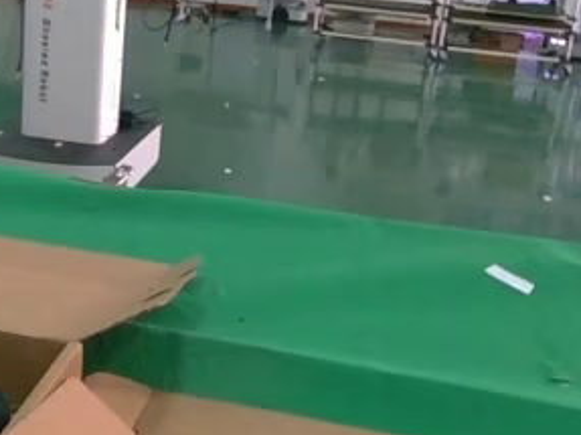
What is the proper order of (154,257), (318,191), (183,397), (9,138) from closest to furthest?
(183,397)
(154,257)
(9,138)
(318,191)

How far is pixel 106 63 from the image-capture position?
250.6cm

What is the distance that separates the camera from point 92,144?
2.591 meters

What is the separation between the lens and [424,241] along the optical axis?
75.5 centimetres

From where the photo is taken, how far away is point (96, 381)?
47.4cm

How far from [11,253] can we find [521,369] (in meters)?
0.398

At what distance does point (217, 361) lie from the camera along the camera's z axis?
0.517m

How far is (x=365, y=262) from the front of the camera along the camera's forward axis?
27.39 inches

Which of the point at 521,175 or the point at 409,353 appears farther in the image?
the point at 521,175

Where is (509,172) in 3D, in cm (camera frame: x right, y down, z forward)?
(97.6, -20.9, 370.5)

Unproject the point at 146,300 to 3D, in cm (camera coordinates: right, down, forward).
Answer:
(-9.5, 5.4, 52.3)

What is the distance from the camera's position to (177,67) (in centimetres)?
486.5

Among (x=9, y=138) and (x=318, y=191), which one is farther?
(x=318, y=191)

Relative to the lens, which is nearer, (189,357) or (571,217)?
(189,357)

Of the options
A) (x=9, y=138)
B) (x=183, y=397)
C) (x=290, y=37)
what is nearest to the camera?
(x=183, y=397)

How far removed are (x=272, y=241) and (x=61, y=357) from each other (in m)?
0.326

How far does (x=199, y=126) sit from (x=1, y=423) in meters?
3.539

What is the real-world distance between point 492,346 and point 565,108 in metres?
4.641

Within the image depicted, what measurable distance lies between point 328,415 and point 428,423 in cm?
5.8

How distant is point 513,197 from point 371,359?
297.6 centimetres

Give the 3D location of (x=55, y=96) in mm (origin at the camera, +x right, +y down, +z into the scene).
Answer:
(-771, -397, 2520)

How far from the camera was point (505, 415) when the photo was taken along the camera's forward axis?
50.3 centimetres

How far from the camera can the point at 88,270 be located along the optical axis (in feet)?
2.069
